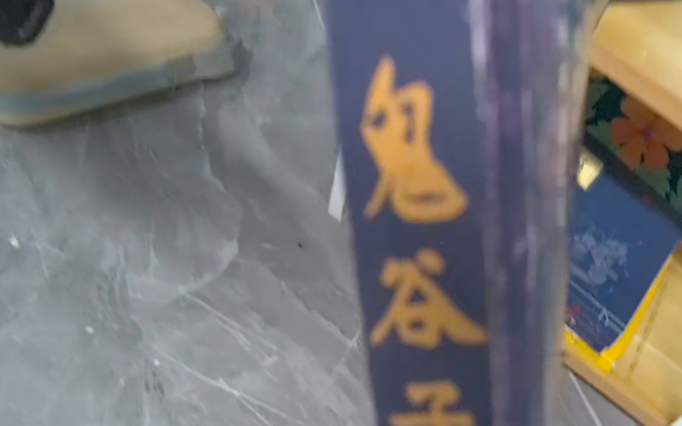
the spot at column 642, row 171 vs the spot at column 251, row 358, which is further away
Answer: the spot at column 642, row 171
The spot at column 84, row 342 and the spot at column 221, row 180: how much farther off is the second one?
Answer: 0.105 meters
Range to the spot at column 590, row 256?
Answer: 0.364 meters
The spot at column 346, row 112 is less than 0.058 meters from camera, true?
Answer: yes
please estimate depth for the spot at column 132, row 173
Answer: 0.437 meters
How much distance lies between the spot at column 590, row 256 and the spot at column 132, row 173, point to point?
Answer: 0.317 meters
